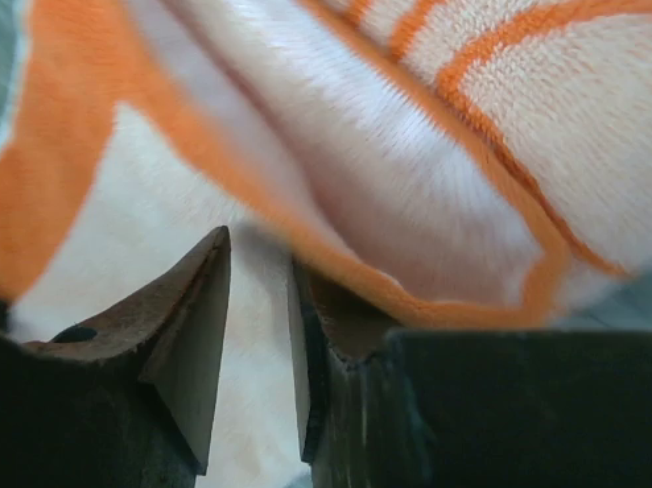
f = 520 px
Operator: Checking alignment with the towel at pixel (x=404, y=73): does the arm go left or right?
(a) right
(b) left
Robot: (a) right
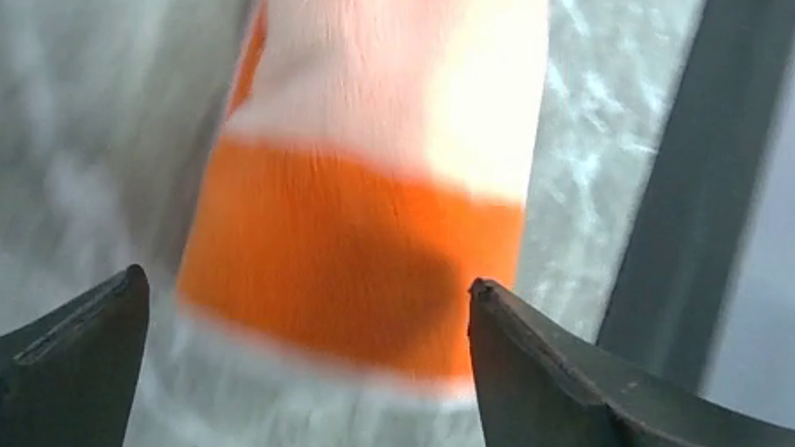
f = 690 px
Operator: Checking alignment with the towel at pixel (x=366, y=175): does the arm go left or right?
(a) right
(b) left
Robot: (a) right
